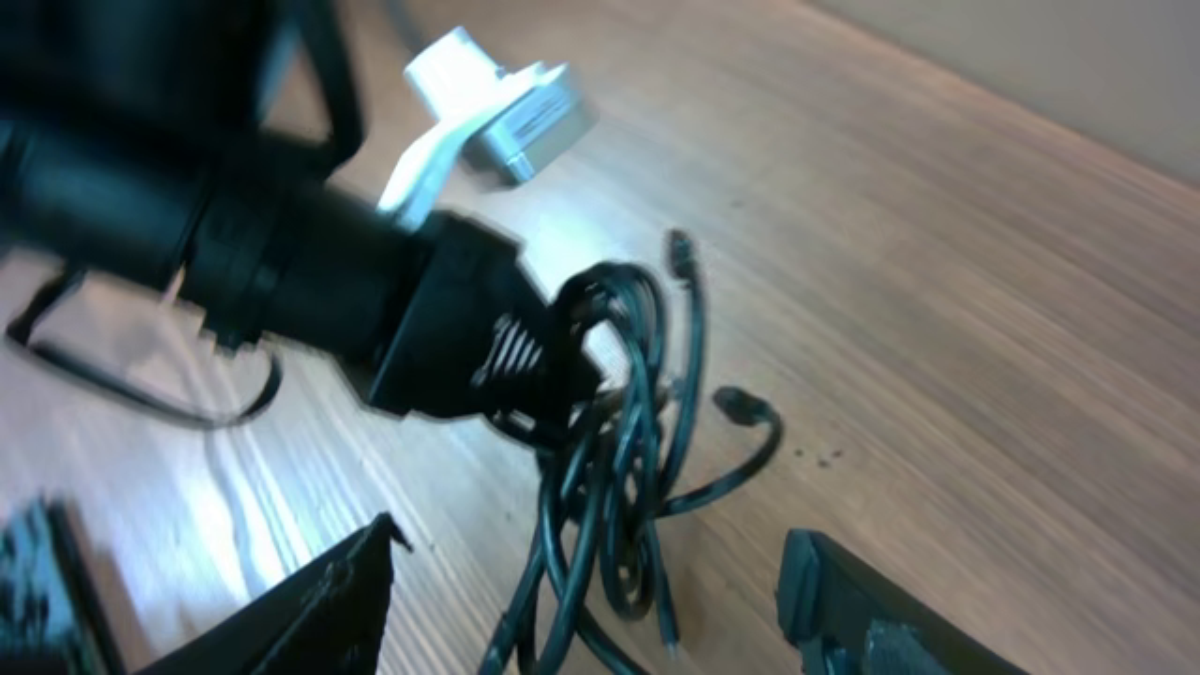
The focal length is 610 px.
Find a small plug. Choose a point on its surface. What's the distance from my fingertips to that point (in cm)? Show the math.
Where the fingertips would meet: at (592, 559), depth ≈ 9.5 cm
Small plug: at (743, 409), depth ≈ 39.6 cm
Forward = object depth - fingertip depth = 39.6 - 9.5 = 30.1 cm
Right of the fingertips ≈ 9.7 cm
Down from the fingertips ≈ 1.3 cm
Total distance = sqrt(forward^2 + right^2 + down^2) = sqrt(30.1^2 + 9.7^2 + 1.3^2) = 31.7 cm
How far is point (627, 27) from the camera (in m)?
0.566
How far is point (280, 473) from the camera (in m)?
0.443
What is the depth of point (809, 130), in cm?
47.6
